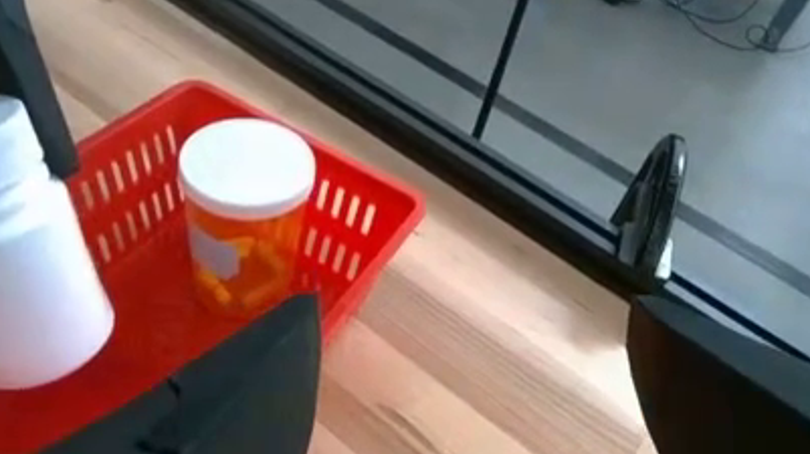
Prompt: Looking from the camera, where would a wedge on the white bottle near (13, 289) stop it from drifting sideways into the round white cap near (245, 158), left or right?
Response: right

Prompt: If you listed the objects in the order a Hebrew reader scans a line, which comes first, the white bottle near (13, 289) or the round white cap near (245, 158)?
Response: the round white cap

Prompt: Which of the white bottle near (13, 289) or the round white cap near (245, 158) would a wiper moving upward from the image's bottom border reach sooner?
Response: the white bottle

